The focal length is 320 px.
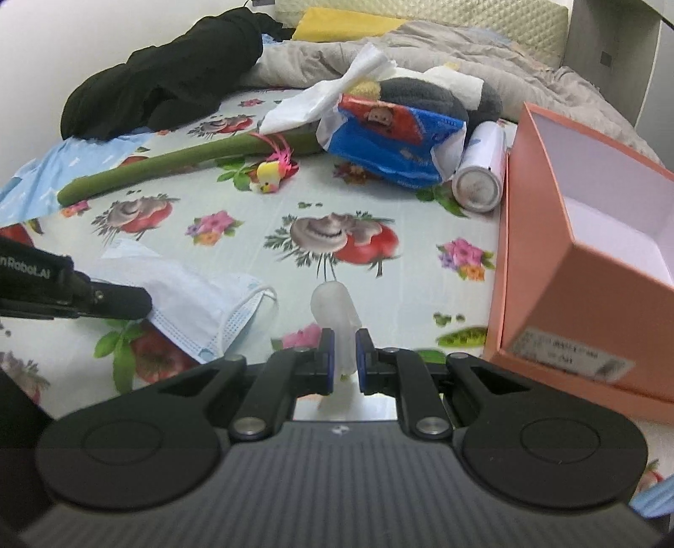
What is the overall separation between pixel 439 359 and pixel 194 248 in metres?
0.235

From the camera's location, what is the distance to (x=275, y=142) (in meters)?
0.382

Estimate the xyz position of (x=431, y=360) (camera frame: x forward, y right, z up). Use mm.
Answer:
(202, 62, -66)

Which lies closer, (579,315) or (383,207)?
(579,315)

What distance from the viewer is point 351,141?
0.326 meters

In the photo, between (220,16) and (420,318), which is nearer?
(420,318)

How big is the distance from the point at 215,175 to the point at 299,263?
20.7cm

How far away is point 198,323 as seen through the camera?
0.624ft

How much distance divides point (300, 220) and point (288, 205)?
31mm

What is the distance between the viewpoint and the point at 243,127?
478 millimetres

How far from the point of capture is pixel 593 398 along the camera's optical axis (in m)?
0.153

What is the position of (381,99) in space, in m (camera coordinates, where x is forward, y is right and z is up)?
(0.327, 0.047, 0.191)

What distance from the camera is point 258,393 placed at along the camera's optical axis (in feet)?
0.249

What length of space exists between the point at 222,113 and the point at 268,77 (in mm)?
191

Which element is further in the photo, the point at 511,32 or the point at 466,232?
the point at 511,32

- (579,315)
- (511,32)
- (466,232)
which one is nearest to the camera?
(579,315)

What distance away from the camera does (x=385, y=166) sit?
330 mm

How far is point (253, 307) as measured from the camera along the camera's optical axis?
0.216 metres

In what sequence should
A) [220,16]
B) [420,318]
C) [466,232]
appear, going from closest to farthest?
[420,318], [466,232], [220,16]

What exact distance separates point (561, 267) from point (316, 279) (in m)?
0.182

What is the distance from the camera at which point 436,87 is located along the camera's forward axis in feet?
1.169

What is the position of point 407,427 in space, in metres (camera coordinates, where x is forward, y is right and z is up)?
(0.061, 0.015, -0.036)

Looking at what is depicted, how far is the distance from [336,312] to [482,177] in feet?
0.794
